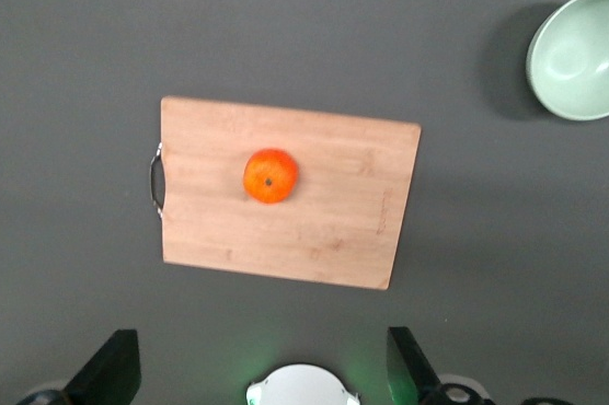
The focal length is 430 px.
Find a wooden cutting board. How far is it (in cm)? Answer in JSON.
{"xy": [333, 233], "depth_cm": 58.6}
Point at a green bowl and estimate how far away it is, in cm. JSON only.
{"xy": [584, 53], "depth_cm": 49.2}
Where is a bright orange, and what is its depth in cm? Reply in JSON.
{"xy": [269, 180], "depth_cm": 51.0}
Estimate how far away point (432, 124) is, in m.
0.54
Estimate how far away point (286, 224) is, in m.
0.59
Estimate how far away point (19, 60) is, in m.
0.55
